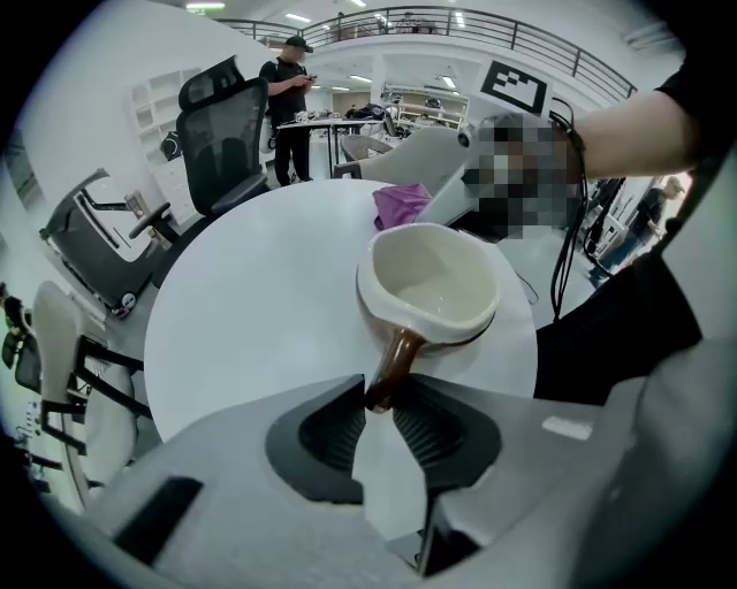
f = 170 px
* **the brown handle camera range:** 88 millimetres
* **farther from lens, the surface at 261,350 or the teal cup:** no teal cup in this image
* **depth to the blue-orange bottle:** not visible
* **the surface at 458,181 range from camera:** 133 millimetres
